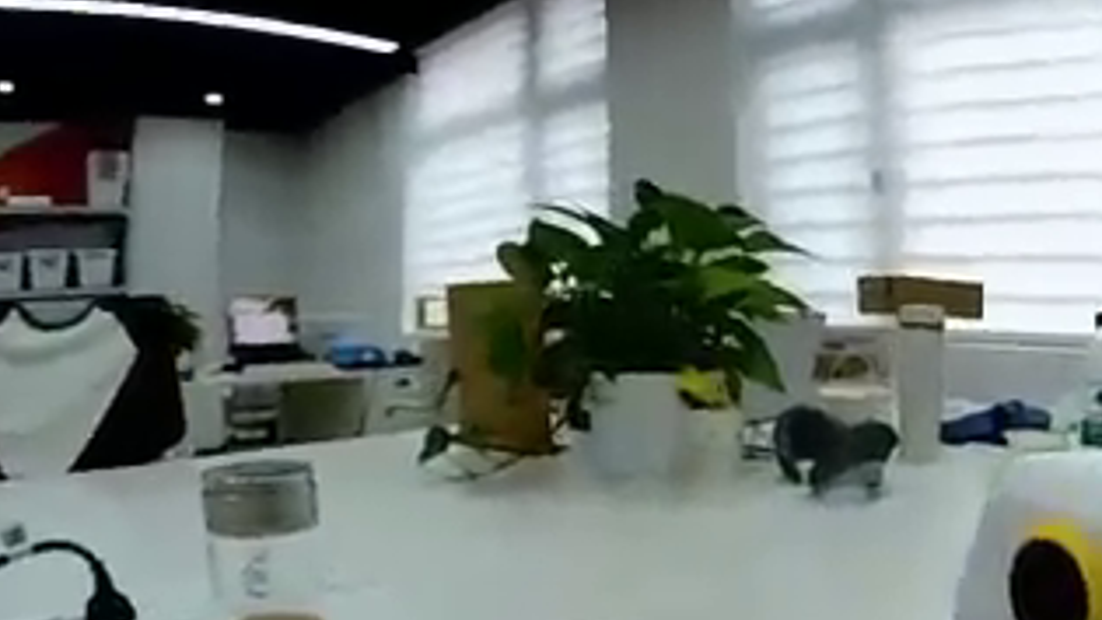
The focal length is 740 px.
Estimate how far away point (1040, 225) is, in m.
1.840
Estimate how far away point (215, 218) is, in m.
4.725
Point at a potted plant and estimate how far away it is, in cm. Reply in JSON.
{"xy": [662, 292], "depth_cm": 82.8}
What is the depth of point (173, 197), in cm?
450.6
